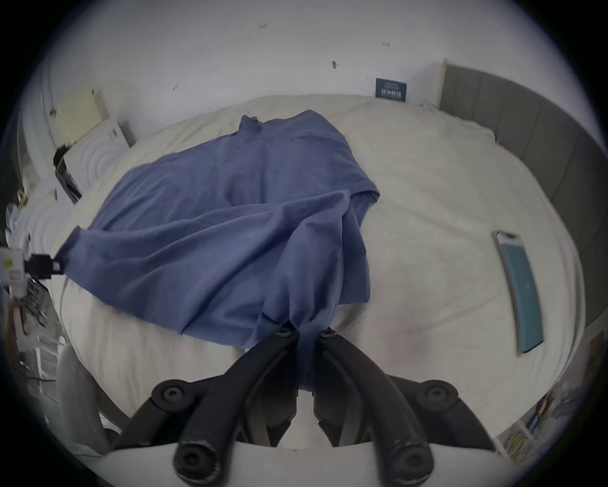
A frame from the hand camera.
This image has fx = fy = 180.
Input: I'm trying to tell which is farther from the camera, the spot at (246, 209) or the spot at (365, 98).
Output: spot at (365, 98)
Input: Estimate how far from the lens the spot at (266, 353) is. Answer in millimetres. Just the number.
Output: 71
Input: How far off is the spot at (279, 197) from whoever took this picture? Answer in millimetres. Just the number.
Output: 189
